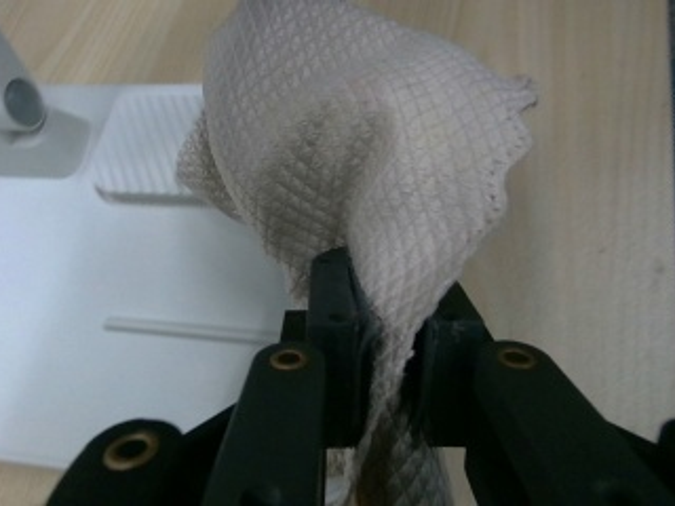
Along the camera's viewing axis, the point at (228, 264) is 13.3 cm out.
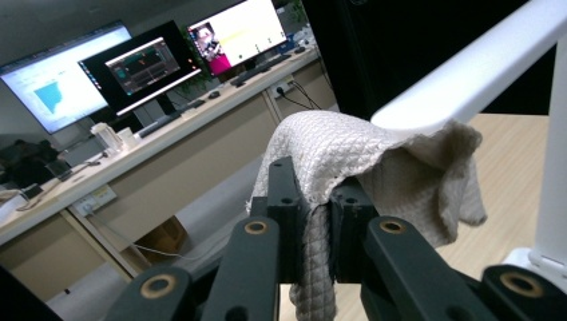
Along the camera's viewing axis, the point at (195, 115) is 159.3 cm out.
